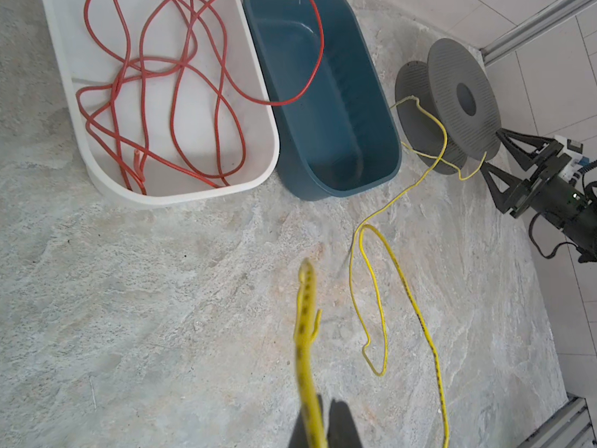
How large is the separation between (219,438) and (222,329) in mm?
84

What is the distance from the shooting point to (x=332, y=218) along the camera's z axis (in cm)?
44.6

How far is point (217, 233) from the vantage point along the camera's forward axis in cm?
36.1

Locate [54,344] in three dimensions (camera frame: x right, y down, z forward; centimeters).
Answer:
(-17.7, 8.1, 27.6)

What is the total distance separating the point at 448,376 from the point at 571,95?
24.01 inches

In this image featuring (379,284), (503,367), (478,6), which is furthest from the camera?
(478,6)

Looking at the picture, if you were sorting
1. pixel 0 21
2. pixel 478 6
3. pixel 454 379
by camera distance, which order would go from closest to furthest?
pixel 0 21 < pixel 454 379 < pixel 478 6

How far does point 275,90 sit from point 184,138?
0.100m

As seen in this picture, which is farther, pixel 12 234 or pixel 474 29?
pixel 474 29

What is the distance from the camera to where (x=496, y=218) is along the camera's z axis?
67.2 cm

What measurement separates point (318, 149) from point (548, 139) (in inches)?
14.25

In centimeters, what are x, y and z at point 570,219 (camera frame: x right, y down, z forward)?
(38.8, -0.6, 49.3)

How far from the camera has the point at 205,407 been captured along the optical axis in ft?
1.063

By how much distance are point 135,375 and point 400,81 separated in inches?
20.82

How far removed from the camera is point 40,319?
275mm

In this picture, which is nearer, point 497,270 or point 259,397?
point 259,397

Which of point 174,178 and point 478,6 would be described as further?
point 478,6

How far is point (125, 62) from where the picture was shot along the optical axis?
330mm

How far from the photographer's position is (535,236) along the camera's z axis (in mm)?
773

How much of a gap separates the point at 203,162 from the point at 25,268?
0.528 feet

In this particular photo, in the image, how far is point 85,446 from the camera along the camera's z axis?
0.902 feet

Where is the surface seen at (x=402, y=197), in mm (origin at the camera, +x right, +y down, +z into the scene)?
(156, -36, 531)

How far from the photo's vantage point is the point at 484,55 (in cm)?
83.0
